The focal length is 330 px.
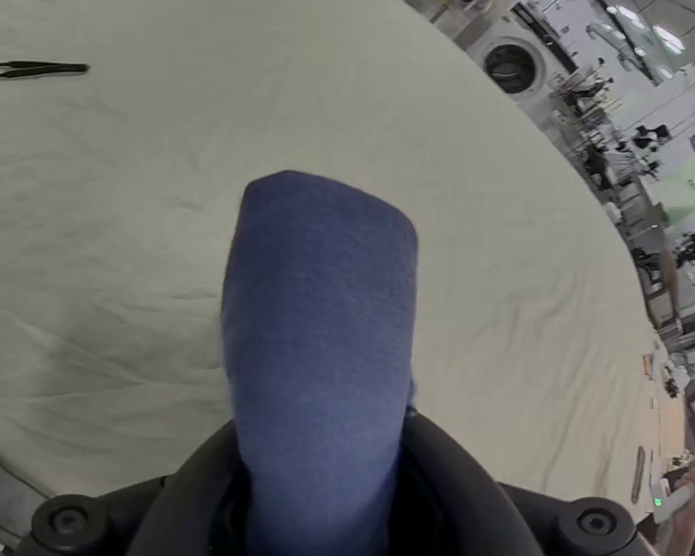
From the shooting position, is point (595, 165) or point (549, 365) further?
point (595, 165)

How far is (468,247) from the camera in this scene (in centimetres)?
39.4

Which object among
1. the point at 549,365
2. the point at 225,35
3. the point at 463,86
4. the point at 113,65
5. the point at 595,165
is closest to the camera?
the point at 113,65

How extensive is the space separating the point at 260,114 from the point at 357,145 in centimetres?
11.3

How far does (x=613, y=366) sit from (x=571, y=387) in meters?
0.293

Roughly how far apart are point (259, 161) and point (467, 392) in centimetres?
30.1

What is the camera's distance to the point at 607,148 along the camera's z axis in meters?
3.780

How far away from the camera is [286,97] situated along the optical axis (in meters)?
0.315

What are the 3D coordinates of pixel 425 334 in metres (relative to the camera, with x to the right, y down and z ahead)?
(0.074, 0.054, 0.307)

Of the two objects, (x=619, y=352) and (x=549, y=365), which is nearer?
(x=549, y=365)

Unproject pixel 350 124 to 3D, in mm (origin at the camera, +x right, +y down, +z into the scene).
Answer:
(5, -177, 355)

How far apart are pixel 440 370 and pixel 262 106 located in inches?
12.36

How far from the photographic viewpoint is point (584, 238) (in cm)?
71.9

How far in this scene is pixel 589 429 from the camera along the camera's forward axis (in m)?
0.446

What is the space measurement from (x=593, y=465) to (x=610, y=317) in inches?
15.89

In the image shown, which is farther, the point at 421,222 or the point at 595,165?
the point at 595,165

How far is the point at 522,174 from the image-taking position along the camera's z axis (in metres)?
0.601

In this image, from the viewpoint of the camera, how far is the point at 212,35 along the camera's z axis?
0.952 feet

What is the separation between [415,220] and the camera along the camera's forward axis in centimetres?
35.7

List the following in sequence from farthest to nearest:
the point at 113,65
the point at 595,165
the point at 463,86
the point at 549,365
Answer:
the point at 595,165 → the point at 463,86 → the point at 549,365 → the point at 113,65

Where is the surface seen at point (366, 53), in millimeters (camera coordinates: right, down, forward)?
(33, -358, 447)

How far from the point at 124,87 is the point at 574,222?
0.927m

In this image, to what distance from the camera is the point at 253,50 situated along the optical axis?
1.034 feet
